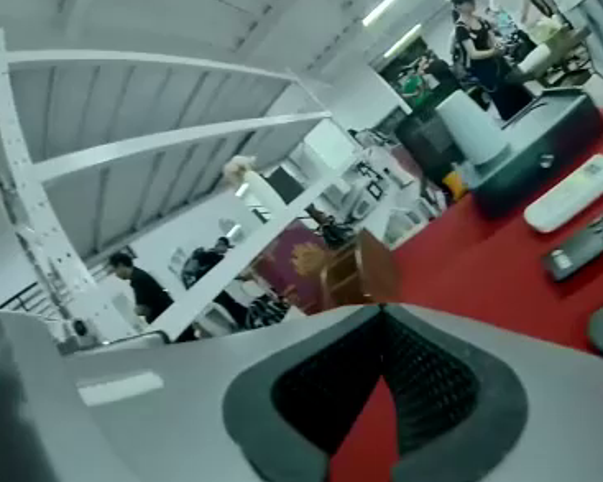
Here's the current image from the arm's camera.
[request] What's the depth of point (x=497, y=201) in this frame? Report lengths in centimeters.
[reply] Approximately 28.9 centimeters
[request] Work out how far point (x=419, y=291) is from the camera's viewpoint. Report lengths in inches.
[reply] Approximately 14.8 inches
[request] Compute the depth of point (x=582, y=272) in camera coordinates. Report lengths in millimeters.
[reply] Approximately 141 millimeters
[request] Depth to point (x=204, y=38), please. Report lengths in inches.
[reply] Approximately 79.3 inches
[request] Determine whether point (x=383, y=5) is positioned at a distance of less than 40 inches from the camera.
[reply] No
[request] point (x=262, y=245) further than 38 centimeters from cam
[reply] Yes
